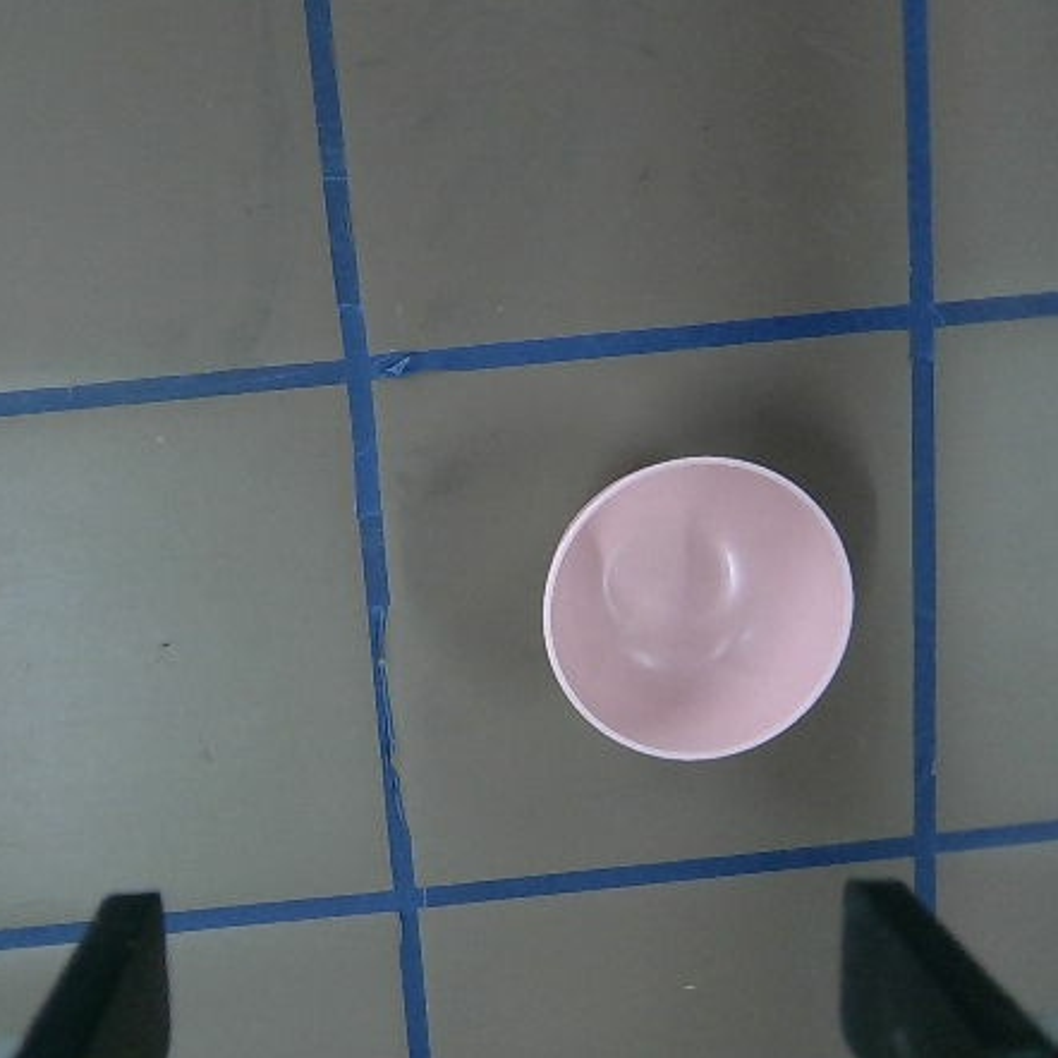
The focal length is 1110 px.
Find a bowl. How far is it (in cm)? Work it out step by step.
Position in the image: (700, 599)
Edges: (698, 458), (698, 757)
Size in the image = 757 - 458 = 299 px
Real size ≈ 11.8 cm
Distance = focal length · real size / size in the image = 1110 · 11.8 / 299 = 43.8 cm
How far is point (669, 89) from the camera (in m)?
0.442
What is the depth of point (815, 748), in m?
0.496
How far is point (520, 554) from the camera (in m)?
0.475
